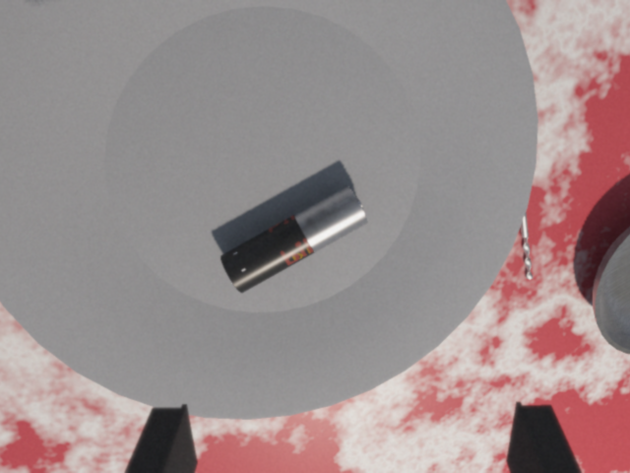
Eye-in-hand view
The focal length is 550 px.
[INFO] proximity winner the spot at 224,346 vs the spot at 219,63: The spot at 219,63.
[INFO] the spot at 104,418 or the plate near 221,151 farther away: The spot at 104,418.
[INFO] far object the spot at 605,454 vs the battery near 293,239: The spot at 605,454.
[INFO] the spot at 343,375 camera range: 30.2cm.
